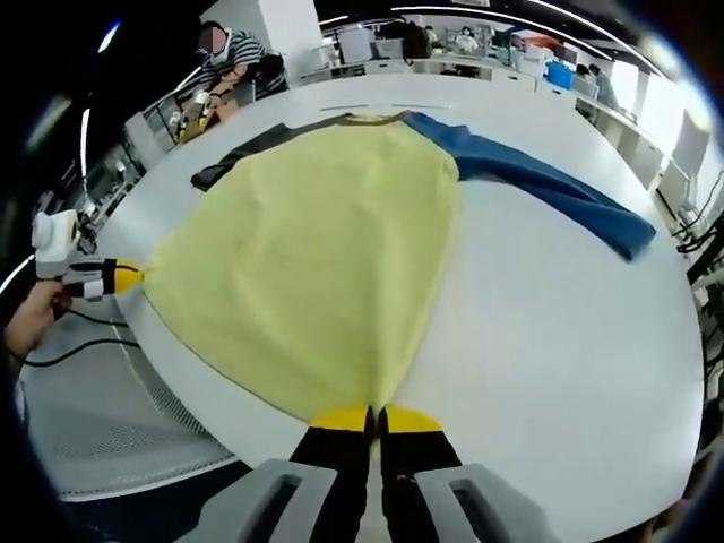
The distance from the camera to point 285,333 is 15 centimetres.
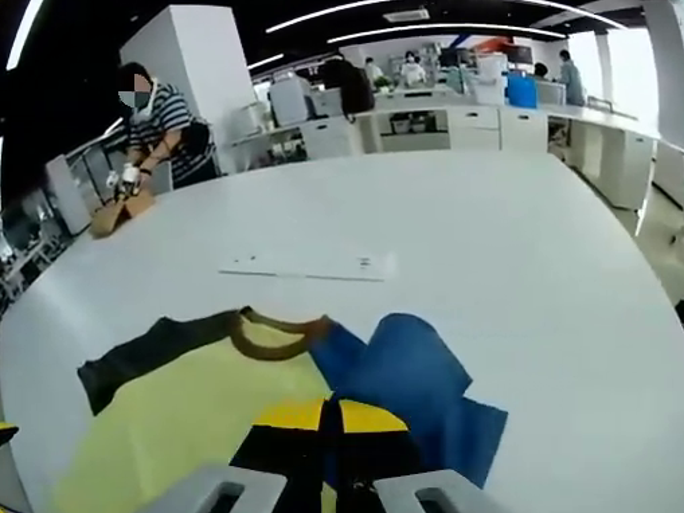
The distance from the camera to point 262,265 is 46 centimetres.
